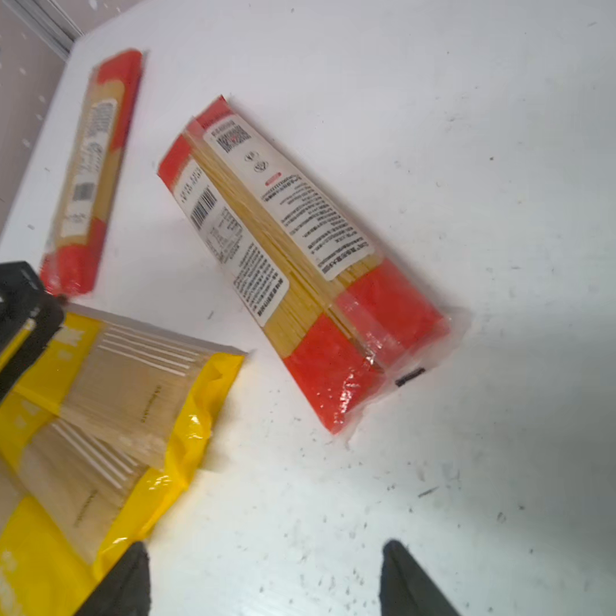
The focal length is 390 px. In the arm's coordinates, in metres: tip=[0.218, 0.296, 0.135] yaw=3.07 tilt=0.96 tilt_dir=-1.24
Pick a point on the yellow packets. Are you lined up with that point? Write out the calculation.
Yellow packets: at (86, 418)
Where the gripper would land if it went straight down: (386, 530)
Offset right in the image ≈ -0.215 m
Offset up in the image ≈ 0.072 m
Image right, in the arm's axes = (cos(yaw), sin(yaw)) = (cos(3.07), sin(3.07)) = (-0.997, 0.072)
Image up, in the arm's axes = (-sin(yaw), cos(yaw)) = (-0.072, -0.997)
Move = offset right * image right + offset up * image up = -0.215 * (-0.997, 0.072) + 0.072 * (-0.072, -0.997) = (0.209, -0.087) m
Goal = tip + move = (0.218, 0.296) + (0.209, -0.087) = (0.427, 0.209) m
Distance to move = sqrt(0.209^2 + (-0.087)^2) = 0.226 m
Lined up (within 0.02 m)? 0.226 >= 0.02, so no
